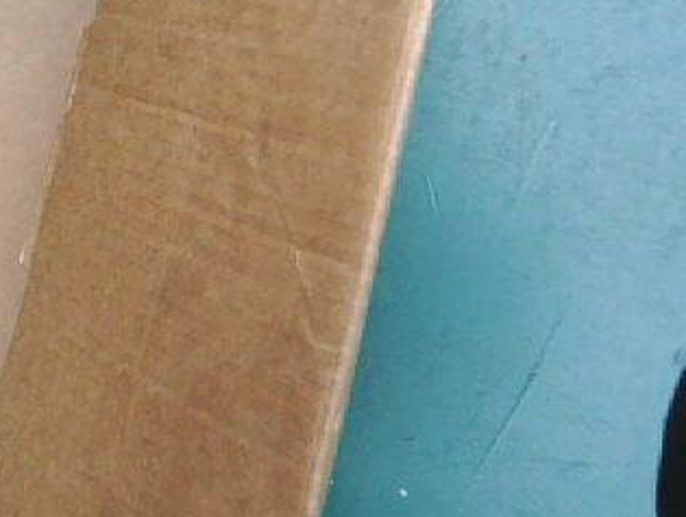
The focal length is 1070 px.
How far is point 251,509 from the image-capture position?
17.1cm

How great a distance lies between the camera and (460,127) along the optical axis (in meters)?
0.281

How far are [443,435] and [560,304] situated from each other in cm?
4.6

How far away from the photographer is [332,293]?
0.539ft

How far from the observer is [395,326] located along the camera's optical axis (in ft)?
0.939

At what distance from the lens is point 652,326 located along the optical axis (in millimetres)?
285

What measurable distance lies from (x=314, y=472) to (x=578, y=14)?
6.39 inches

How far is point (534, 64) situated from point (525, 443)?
0.324 feet

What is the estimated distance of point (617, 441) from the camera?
0.287 metres

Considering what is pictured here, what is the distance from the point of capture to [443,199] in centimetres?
28.3

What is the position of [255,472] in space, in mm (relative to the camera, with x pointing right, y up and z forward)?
(-14, -33, 172)

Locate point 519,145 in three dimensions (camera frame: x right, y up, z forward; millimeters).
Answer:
(46, 30, 281)

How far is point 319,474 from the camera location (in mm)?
163

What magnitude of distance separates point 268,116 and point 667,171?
14.0cm

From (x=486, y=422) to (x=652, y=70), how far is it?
101mm

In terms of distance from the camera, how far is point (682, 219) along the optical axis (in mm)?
282

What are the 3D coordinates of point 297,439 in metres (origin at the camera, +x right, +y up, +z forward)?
(-0.007, -0.027, 0.166)
